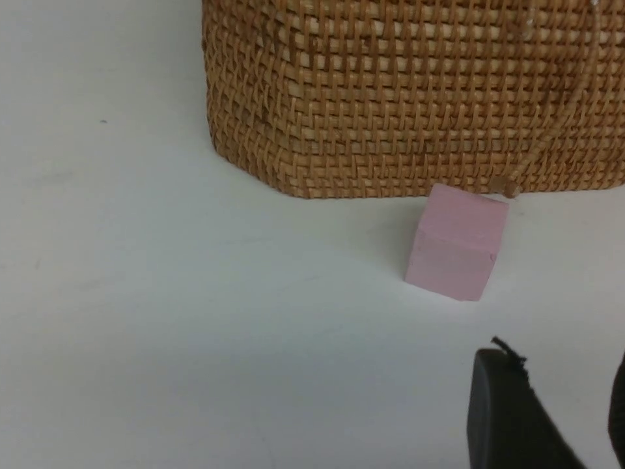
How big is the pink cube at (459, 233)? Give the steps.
Actual size ≈ 4.7 cm
Edge pixels: (441, 294), (472, 193)
Apparent size = √((472 - 441)² + (294 - 193)²) = 106 px
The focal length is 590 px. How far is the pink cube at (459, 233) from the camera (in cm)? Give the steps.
Distance = focal length · actual size / apparent size = 590 · 4.7 / 106 = 26.2 cm
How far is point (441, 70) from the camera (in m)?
0.256
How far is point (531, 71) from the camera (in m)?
0.263
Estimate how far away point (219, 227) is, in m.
0.283
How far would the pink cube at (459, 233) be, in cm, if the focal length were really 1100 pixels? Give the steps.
Distance = focal length · actual size / apparent size = 1100 · 4.7 / 106 = 48.8 cm
